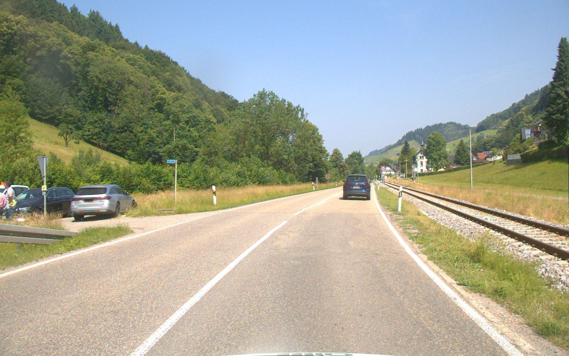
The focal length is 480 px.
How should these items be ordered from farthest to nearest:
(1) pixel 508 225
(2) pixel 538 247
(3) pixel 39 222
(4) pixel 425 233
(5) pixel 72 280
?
(1) pixel 508 225
(3) pixel 39 222
(4) pixel 425 233
(2) pixel 538 247
(5) pixel 72 280

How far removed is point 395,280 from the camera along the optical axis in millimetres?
7383

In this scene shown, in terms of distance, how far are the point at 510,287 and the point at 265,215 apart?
45.5 ft

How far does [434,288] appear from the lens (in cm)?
686

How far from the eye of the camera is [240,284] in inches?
275

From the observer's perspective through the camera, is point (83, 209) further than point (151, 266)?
Yes

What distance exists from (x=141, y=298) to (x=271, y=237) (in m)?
6.62

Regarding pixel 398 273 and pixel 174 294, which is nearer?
pixel 174 294

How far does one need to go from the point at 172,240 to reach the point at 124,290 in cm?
563

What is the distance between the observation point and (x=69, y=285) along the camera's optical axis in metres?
6.88

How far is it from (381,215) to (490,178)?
206 feet

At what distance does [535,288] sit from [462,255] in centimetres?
275

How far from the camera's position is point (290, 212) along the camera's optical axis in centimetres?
2096

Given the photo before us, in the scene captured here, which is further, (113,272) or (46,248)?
(46,248)

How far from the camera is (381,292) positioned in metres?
6.59

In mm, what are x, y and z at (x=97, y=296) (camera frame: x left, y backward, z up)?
(2547, -6374, -1537)

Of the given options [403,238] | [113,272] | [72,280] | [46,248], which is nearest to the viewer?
[72,280]

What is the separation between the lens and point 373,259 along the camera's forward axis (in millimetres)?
9210

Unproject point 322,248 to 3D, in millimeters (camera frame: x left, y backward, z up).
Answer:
(-752, -10821, -1576)

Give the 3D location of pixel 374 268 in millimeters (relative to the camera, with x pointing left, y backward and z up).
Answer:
(-1490, -8403, -1565)

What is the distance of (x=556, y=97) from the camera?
76.4m

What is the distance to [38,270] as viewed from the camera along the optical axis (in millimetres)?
7904

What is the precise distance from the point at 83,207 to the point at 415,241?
14865 mm
